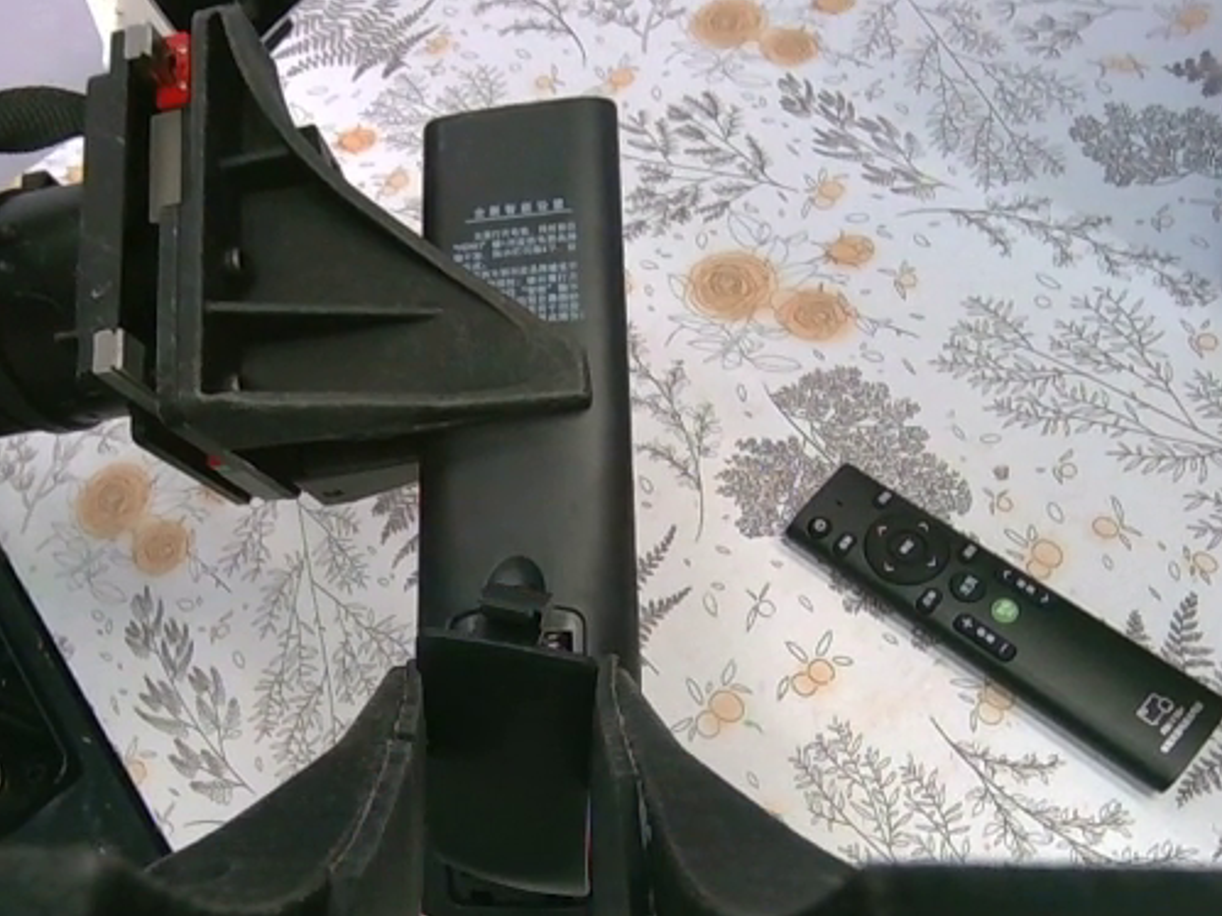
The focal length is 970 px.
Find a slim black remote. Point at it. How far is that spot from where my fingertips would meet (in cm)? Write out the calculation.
Where the fingertips would meet: at (516, 693), depth: about 14.9 cm
Slim black remote: at (1103, 687), depth: about 31.6 cm
Ahead = object depth - fingertip depth = 31.6 - 14.9 = 16.7 cm
Right of the fingertips: about 19.3 cm
Down from the fingertips: about 2.0 cm
Total distance = sqrt(ahead^2 + right^2 + down^2) = sqrt(16.7^2 + 19.3^2 + 2.0^2) = 25.6 cm
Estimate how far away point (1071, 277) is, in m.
0.402
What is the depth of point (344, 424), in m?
0.200
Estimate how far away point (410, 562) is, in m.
0.404
